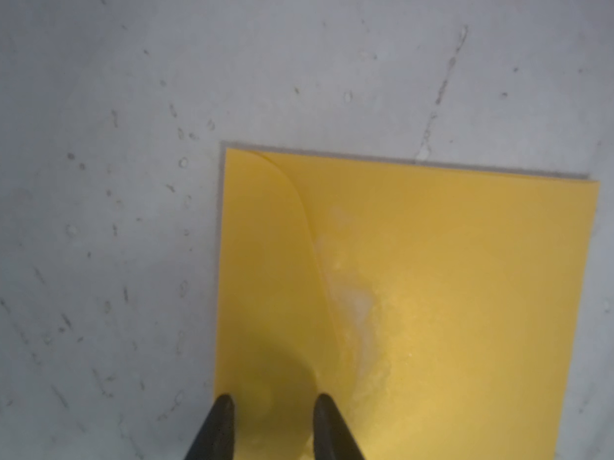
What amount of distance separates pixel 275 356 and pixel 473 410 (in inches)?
2.56

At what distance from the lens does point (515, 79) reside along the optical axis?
101 millimetres

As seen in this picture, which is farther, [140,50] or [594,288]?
[594,288]

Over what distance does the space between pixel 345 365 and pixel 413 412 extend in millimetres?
27

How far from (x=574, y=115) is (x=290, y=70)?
86 mm

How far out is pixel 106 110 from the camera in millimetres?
83

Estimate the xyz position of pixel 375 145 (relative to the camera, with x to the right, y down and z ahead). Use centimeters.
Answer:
(1.9, -2.3, 9.6)

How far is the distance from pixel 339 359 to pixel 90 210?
3.19 inches

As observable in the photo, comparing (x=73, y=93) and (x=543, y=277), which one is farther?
(x=543, y=277)

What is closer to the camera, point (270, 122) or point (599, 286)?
point (270, 122)

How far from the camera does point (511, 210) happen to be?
0.10 metres

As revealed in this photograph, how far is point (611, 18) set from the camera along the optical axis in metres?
0.10

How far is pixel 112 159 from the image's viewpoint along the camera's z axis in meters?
0.09

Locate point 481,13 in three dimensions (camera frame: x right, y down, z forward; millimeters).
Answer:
(49, -57, 97)

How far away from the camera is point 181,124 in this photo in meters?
0.09

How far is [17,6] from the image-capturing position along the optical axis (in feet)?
0.25

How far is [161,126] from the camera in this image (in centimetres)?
8.6
